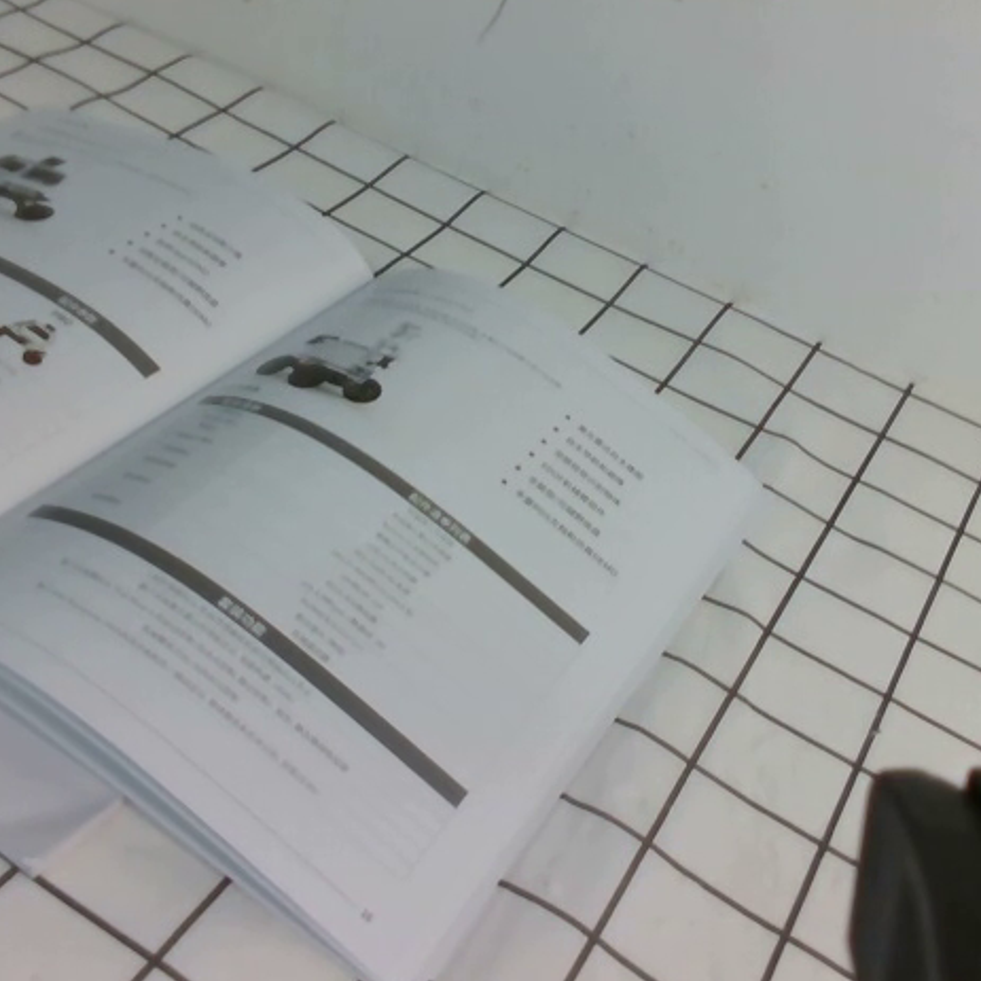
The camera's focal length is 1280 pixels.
Relative to the camera, the page at (357, 600) sits at a depth of 16.6in.
The page at (357, 600) is roughly 7.8in across.
